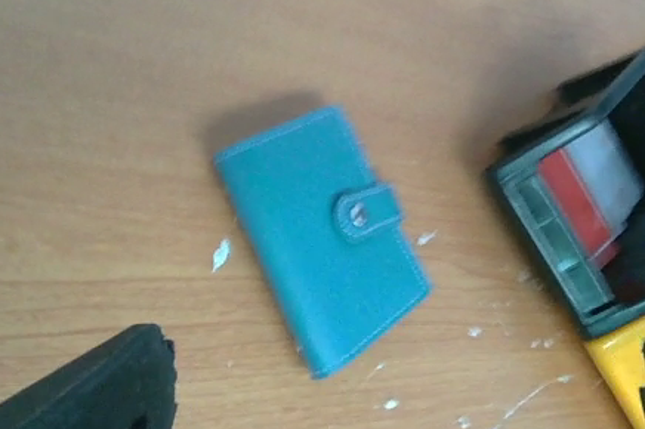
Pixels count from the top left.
Only counting the approach direction, the red credit card is forward of the fingertip plane by 0.262 m.
For alignment with the blue card holder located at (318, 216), the direction of travel is left.
The side offset from the fingertips to the red credit card works out to 0.099 m to the right.
